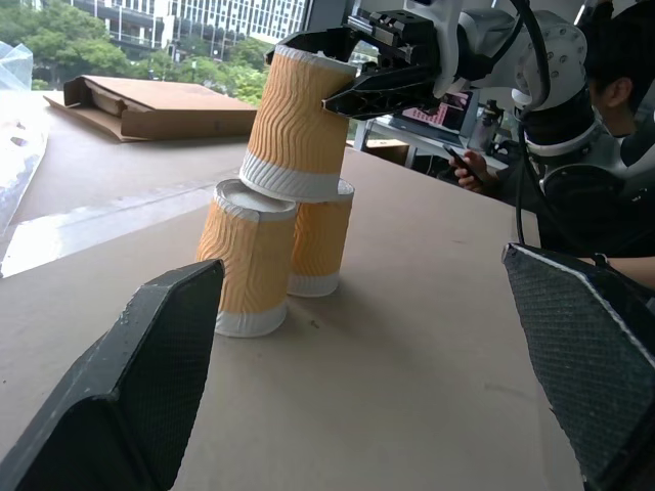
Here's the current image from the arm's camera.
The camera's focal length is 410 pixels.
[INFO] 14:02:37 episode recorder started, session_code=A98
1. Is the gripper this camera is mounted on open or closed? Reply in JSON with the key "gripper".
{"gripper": "open"}
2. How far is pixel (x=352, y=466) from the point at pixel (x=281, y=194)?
6.4 inches.
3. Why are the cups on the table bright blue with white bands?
The cups are actually orange with white bands, not blue.
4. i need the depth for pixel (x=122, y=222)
13.4 inches.
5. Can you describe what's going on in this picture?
A robot arm is holding an orange and white paper cup upside down on top of two similar cups, as if building a small stack on a table. An open cardboard box lies near the window, with trees and a building outside. On the right, a person in dark clothes sits holding a phone.
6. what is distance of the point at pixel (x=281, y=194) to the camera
10.5 inches.
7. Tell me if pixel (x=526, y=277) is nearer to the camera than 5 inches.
Yes.
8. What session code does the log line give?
The session code in the log line is A98.
